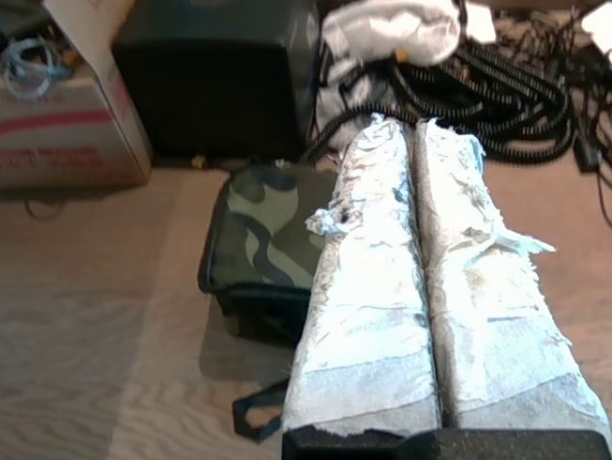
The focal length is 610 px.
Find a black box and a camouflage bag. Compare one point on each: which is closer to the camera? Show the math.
Black box: pixel (215, 47), depth ≈ 83.2 cm
Camouflage bag: pixel (261, 258), depth ≈ 69.1 cm
Compare the depths: 69.1 < 83.2
Closer: camouflage bag
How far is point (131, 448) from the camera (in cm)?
73.8
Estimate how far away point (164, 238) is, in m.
0.935
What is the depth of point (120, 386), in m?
0.789
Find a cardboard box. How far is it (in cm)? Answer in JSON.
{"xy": [65, 139], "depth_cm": 91.1}
